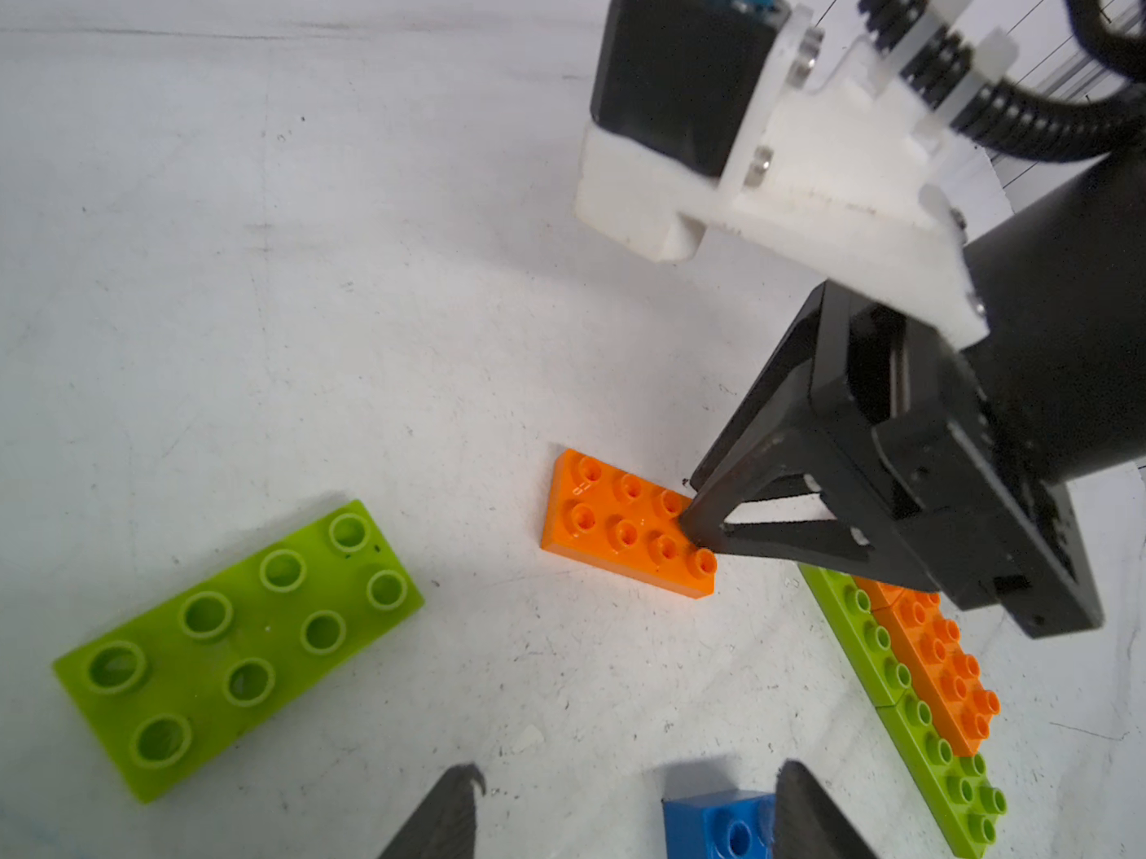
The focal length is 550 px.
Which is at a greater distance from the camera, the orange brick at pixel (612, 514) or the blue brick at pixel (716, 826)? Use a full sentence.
When the orange brick at pixel (612, 514) and the blue brick at pixel (716, 826) are compared by camera distance, the farther is the orange brick.
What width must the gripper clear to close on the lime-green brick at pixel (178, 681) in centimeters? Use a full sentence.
The lime-green brick at pixel (178, 681) is approximately 3.0 cm in width.
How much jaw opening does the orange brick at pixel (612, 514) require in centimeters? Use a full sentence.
The width across the orange brick at pixel (612, 514) works out to 3.2 cm.
